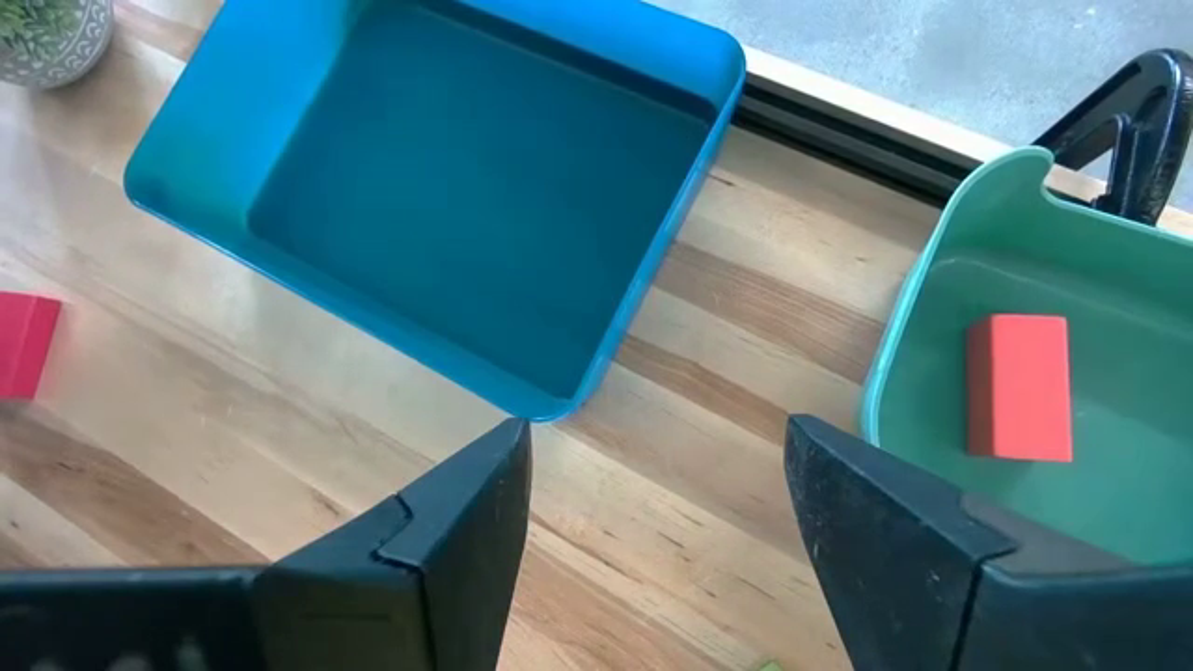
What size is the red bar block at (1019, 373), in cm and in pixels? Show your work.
Actual span ≈ 6.0 cm
Endpoints: (1019, 315), (1019, 459)
Span in pixels = 459 - 315 = 144 px
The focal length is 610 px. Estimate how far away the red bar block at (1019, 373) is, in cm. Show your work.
Depth = focal length * actual span / span in pixels = 610 * 6.0 / 144 = 25.4 cm
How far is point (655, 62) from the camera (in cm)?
30.2
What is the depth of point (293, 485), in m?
0.322
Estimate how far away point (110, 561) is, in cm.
32.9
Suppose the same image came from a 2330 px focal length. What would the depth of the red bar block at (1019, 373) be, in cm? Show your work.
Depth = focal length * actual span / span in pixels = 2330 * 6.0 / 144 = 97.1 cm
